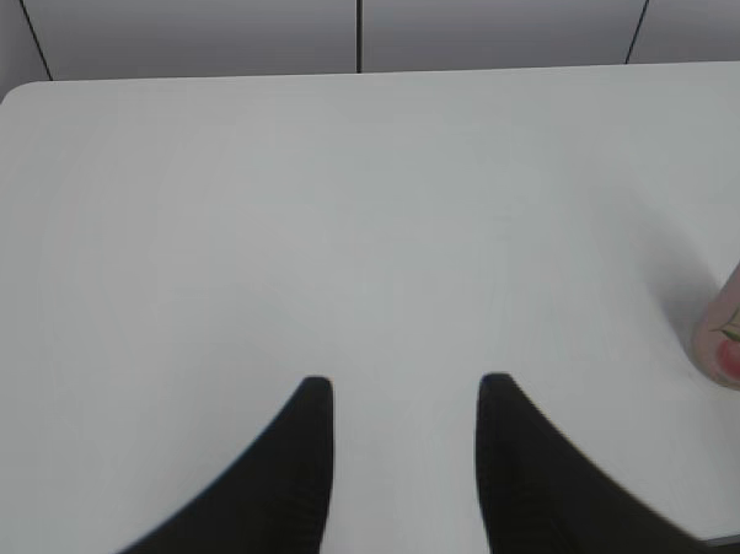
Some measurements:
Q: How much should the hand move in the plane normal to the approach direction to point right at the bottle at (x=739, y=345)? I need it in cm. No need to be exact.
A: Right 20cm, down 11cm
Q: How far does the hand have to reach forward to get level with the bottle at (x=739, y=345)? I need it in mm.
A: 212mm
